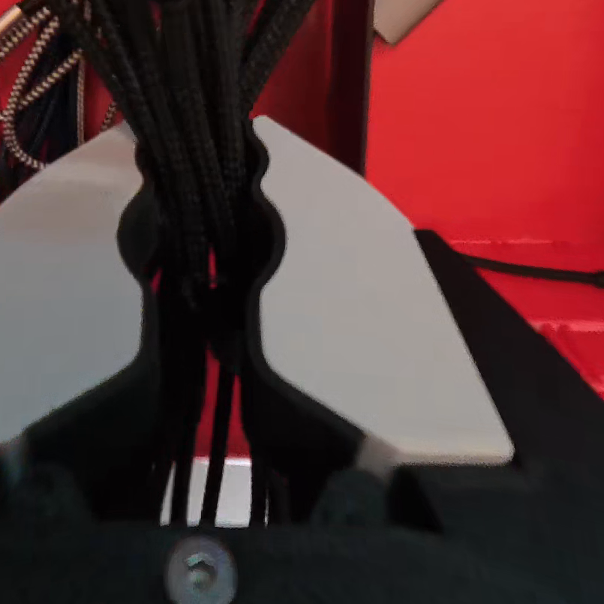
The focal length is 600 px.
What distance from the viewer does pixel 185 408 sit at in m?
0.123

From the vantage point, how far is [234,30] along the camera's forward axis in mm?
98

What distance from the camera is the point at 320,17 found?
0.206 meters

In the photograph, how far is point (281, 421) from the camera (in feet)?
0.255

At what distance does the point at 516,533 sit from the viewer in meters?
0.069
